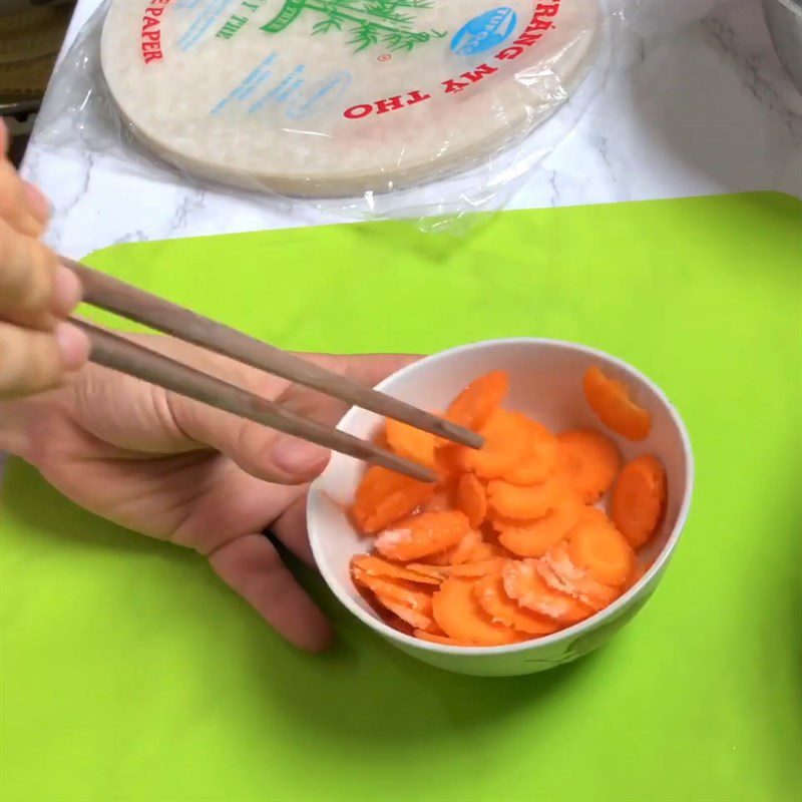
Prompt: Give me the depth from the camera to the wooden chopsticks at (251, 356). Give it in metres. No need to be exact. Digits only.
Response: 0.37

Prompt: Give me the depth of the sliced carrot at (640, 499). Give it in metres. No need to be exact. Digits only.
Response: 0.43

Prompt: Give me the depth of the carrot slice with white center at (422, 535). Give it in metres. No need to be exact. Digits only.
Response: 0.43

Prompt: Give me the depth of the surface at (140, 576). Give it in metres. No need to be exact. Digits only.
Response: 0.49

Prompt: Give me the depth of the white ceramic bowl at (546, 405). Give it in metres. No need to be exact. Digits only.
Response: 0.47

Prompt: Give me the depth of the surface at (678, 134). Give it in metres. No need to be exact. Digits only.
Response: 0.58

